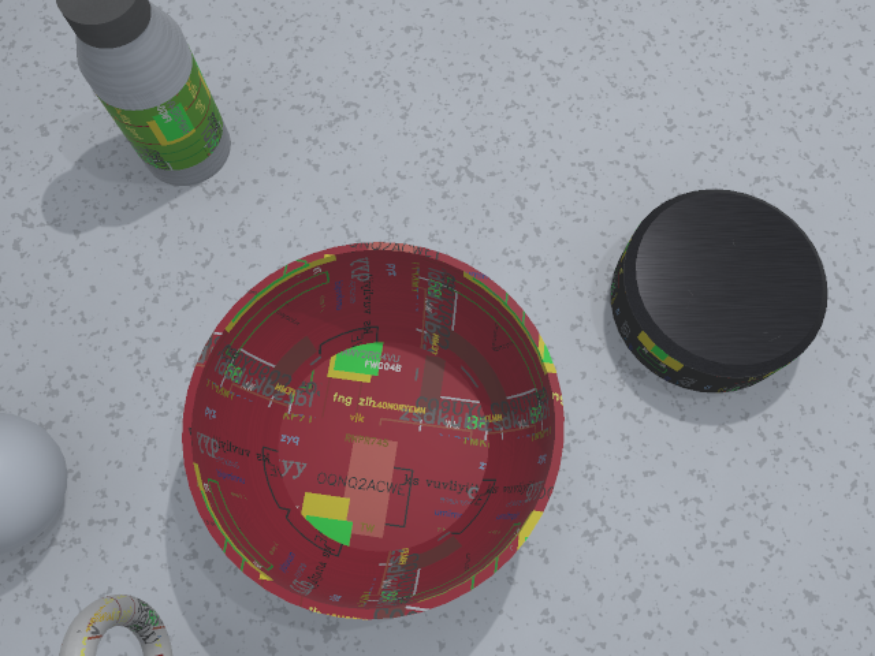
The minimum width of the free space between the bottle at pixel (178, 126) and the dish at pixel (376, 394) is 0.09 meters.
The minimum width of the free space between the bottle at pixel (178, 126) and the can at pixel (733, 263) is 0.19 meters.
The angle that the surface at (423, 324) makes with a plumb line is 31 degrees.
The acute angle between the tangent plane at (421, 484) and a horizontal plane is 0 degrees.
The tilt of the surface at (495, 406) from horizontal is 56 degrees.
